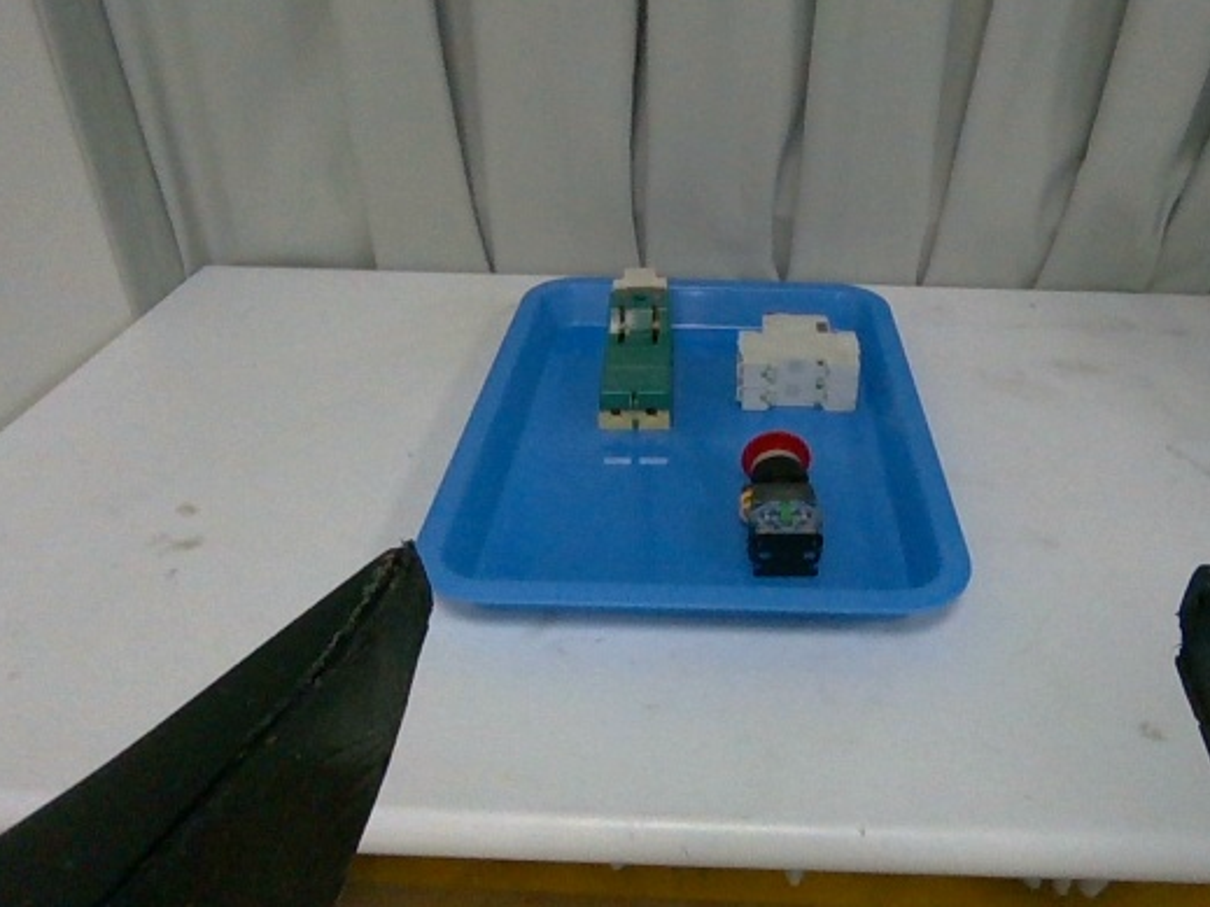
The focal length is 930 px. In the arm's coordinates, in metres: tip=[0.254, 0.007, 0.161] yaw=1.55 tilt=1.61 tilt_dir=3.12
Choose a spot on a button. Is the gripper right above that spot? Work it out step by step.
Button: at (782, 502)
Spot straight below the gripper: below the image
Offset right in the image ≈ 0.034 m
Offset up in the image ≈ 0.298 m
Image right, in the arm's axes = (cos(yaw), sin(yaw)) = (cos(1.55), sin(1.55)) = (0.021, 1.000)
Image up, in the arm's axes = (-sin(yaw), cos(yaw)) = (-1.000, 0.021)
Move = offset right × image right + offset up × image up = 0.034 × (0.021, 1.000) + 0.298 × (-1.000, 0.021) = (-0.297, 0.040) m
New position = tip + move = (0.254, 0.007) + (-0.297, 0.040) = (-0.043, 0.047) m
Length of the move = √((-0.297)² + 0.040²) = 0.300 m
Lined up (within 0.02 m)? 0.300 ≥ 0.02, so no
